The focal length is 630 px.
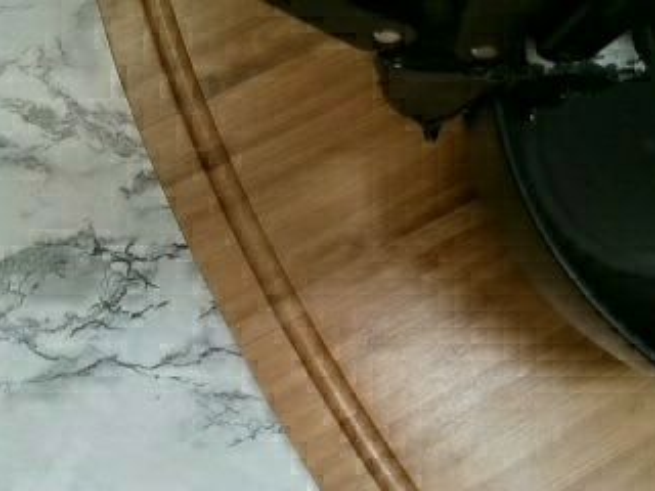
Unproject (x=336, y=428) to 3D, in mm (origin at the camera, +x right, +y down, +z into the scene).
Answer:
(3, 59, 205)

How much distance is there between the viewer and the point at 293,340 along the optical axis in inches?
8.21

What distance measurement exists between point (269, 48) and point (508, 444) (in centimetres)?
15.6

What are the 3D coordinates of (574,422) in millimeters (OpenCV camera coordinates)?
(80, 58, 206)

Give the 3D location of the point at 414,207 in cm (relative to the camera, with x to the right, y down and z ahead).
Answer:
(3.0, -1.3, 21.4)

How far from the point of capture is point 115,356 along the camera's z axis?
0.737ft

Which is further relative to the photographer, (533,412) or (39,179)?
(39,179)

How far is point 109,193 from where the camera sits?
232mm

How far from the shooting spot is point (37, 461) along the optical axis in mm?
220

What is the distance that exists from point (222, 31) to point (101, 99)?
0.054 meters

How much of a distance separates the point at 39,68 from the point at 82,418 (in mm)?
129

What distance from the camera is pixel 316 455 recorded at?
0.668ft

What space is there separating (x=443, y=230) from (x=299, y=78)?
0.237 feet

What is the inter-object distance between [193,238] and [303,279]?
3.9 centimetres

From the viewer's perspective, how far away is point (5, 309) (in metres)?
0.227

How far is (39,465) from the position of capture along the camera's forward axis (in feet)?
0.722

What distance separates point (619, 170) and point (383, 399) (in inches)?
4.35

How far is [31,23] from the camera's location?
0.791ft

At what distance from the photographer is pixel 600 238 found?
0.209 meters
